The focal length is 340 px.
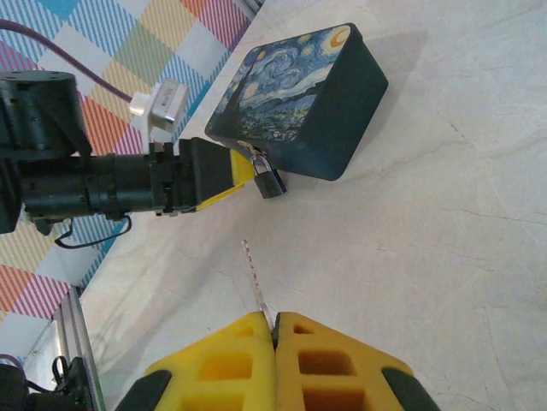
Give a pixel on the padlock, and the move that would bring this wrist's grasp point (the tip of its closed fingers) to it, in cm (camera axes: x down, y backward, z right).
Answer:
[268,181], offset (-6.2, -27.2, -0.2)

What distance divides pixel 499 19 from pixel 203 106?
0.49 meters

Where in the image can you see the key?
(255,277)

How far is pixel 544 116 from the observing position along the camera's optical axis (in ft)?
0.75

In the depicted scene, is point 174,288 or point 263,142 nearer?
point 263,142

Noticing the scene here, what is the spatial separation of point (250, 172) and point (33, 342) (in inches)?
26.32

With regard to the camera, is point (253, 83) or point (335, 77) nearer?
point (335, 77)

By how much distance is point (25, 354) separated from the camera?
689 millimetres

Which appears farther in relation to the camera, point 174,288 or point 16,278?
point 16,278

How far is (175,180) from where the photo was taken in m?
0.30

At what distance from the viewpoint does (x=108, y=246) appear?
71.9 centimetres

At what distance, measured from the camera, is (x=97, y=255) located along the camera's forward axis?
0.72 m

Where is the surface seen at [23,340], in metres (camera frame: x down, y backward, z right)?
(0.273, -0.680, -0.503)

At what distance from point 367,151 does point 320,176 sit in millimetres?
51

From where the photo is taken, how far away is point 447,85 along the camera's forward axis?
0.964 ft

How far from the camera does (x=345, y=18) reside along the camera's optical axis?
1.487ft

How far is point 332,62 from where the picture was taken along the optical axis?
293 mm

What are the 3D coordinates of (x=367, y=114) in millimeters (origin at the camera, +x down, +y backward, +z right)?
(-91, -329, 96)

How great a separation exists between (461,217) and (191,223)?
0.35m
